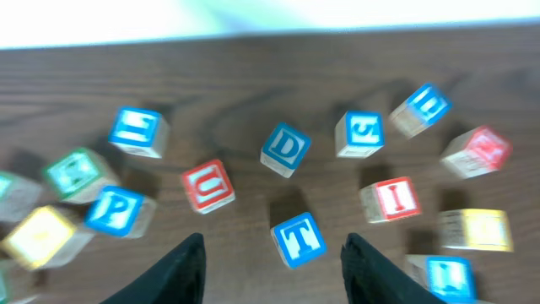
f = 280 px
Would the centre of the photo get closer to the pale wooden cube @ <477, 152> if the pale wooden cube @ <477, 152> were nudged slightly leftward? Yes.
If you guide a person facing the camera toward the pale wooden cube @ <477, 152> by clock directions, with 12 straight ahead, is it closer to 9 o'clock or 3 o'clock? 9 o'clock.
